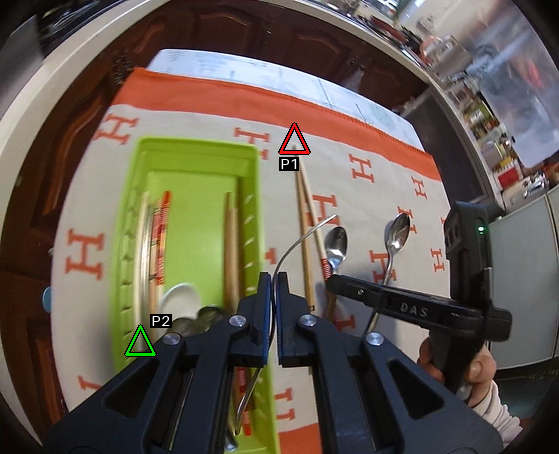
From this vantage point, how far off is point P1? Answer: 28.0 cm.
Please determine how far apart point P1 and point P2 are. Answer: 29.4 cm.
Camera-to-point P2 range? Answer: 13.7 cm.
